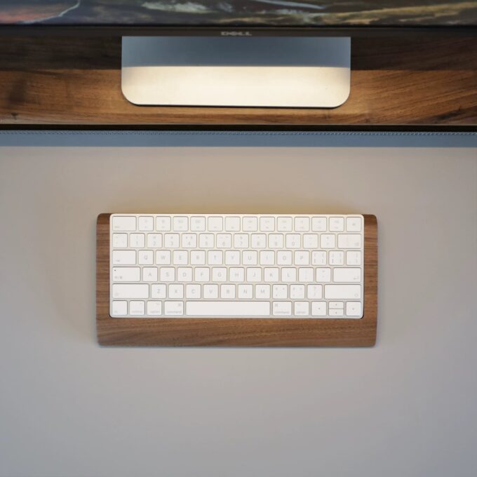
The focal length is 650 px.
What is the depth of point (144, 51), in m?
0.665
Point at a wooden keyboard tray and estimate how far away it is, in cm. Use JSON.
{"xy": [233, 325], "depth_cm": 72.8}
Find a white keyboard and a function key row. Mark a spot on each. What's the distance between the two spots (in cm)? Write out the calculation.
White keyboard: pixel (236, 266), depth ≈ 72.9 cm
Function key row: pixel (234, 224), depth ≈ 72.7 cm
Offset across the image ≈ 4.8 cm
Depth offset = 72.9 − 72.7 = 0.2 cm
Distance = √(offset across the image² + depth offset²) = √(4.8² + 0.2²) = 4.8 cm
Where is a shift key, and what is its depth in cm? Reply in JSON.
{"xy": [342, 292], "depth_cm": 72.8}
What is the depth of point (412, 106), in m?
0.678
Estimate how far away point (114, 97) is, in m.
0.675
